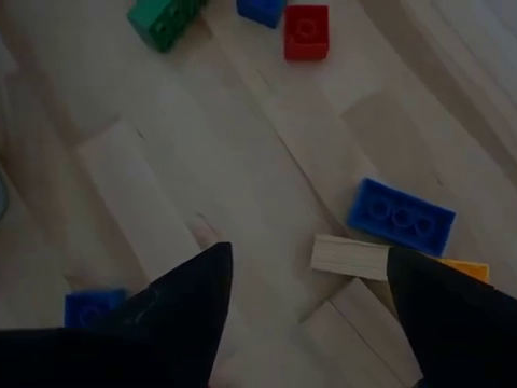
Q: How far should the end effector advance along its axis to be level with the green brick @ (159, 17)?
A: approximately 17.2 cm
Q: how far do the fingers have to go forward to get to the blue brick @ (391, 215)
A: approximately 12.1 cm
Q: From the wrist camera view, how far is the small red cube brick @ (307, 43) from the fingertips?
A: approximately 19.0 cm
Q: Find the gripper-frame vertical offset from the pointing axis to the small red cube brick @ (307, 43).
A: up 7.1 cm
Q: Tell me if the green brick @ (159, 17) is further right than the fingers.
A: nope
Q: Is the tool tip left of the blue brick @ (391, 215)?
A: yep
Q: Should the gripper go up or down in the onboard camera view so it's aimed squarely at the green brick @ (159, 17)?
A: up
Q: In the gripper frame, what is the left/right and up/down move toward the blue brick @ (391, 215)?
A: right 6.3 cm, down 3.9 cm
